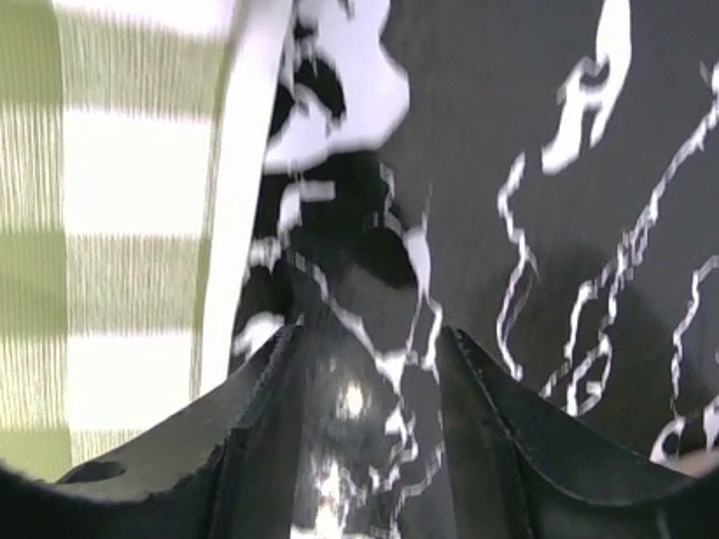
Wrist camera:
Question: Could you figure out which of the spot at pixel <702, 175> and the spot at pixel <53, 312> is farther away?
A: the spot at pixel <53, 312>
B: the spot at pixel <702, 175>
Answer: B: the spot at pixel <702, 175>

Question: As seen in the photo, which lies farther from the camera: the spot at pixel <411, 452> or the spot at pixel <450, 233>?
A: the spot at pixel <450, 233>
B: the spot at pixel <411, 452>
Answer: B: the spot at pixel <411, 452>

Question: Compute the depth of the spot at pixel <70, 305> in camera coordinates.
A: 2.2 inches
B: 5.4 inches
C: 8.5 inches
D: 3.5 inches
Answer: B: 5.4 inches

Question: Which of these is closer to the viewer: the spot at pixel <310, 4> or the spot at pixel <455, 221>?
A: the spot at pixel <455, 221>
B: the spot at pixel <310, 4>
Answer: B: the spot at pixel <310, 4>

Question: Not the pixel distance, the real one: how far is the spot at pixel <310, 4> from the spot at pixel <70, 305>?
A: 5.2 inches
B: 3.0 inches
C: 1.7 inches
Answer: B: 3.0 inches

